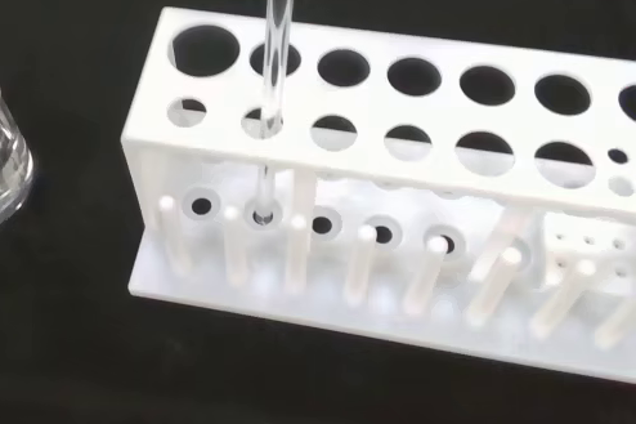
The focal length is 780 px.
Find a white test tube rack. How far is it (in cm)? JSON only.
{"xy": [516, 231], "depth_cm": 30.3}
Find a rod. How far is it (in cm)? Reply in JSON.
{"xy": [277, 43], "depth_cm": 27.1}
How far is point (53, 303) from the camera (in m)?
0.365
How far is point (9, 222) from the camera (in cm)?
38.9
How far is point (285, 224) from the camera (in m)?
0.377
